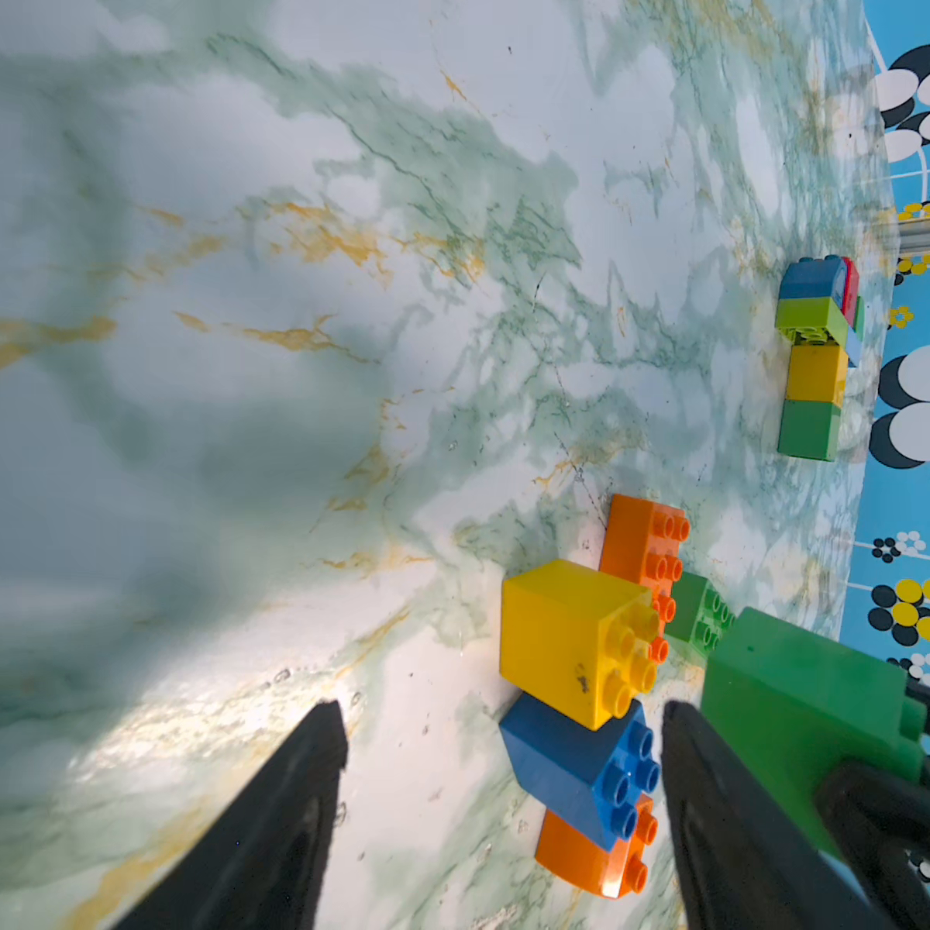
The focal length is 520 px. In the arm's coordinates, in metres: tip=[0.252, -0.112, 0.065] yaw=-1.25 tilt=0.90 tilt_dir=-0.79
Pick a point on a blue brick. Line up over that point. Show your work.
Blue brick: at (578, 759)
Where the gripper would land: (331, 635)
Gap right in the picture: about 0.066 m
Gap up in the picture: about -0.052 m
Picture right, in the arm's axes = (cos(yaw), sin(yaw)) = (cos(-1.25), sin(-1.25)) = (0.315, -0.949)
Picture up, in the arm's axes = (-sin(yaw), cos(yaw)) = (0.949, 0.315)
Move = gap right * picture right + gap up * picture up = 0.066 * (0.315, -0.949) + (-0.052) * (0.949, 0.315) = (-0.029, -0.079) m
New position = tip + move = (0.252, -0.112) + (-0.029, -0.079) = (0.223, -0.191) m
Distance to move = sqrt((-0.029)^2 + (-0.079)^2) = 0.084 m
Lined up to begin with (within 0.02 m)? 0.084 >= 0.02, so no
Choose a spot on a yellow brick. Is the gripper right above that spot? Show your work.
Yellow brick: at (570, 637)
Where the gripper would land: (331, 635)
Gap right in the picture: about 0.062 m
Gap up in the picture: about -0.013 m
Picture right, in the arm's axes = (cos(yaw), sin(yaw)) = (cos(-1.25), sin(-1.25)) = (0.315, -0.949)
Picture up, in the arm's axes = (-sin(yaw), cos(yaw)) = (0.949, 0.315)
Move = gap right * picture right + gap up * picture up = 0.062 * (0.315, -0.949) + (-0.013) * (0.949, 0.315) = (0.007, -0.063) m
New position = tip + move = (0.252, -0.112) + (0.007, -0.063) = (0.259, -0.175) m
Distance to move = sqrt(0.007^2 + (-0.063)^2) = 0.063 m
Lined up (within 0.02 m)? 0.063 >= 0.02, so no
